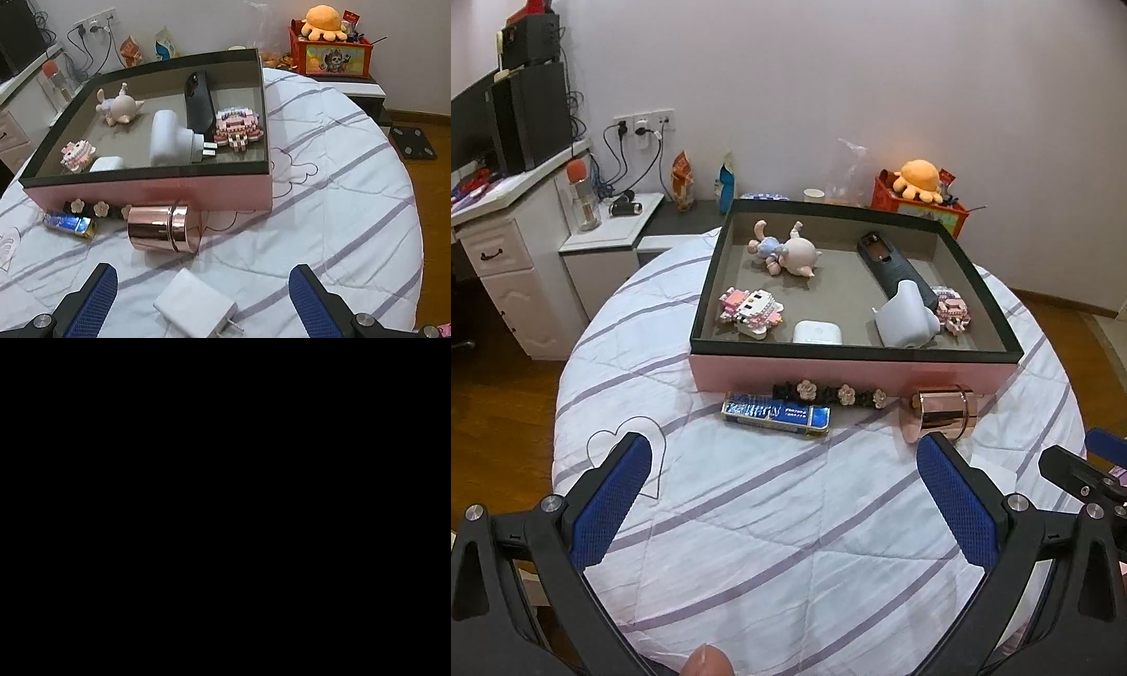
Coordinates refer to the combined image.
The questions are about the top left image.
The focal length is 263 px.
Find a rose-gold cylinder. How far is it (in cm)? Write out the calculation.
Pixel: (162, 229)
Edges: (164, 206), (164, 250)
Size in the image = 250 - 206 = 44 px
Real size ≈ 3.6 cm
Depth = focal length × real size / size in the image = 263 × 3.6 / 44 = 21.5 cm
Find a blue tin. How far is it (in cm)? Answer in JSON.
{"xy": [69, 224], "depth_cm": 25.6}
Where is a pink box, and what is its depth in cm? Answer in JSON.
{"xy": [148, 193], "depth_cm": 23.4}
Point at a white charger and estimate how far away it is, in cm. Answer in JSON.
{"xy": [196, 310], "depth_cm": 17.1}
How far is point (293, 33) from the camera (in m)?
0.862
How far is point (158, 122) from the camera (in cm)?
25.0
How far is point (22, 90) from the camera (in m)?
0.868
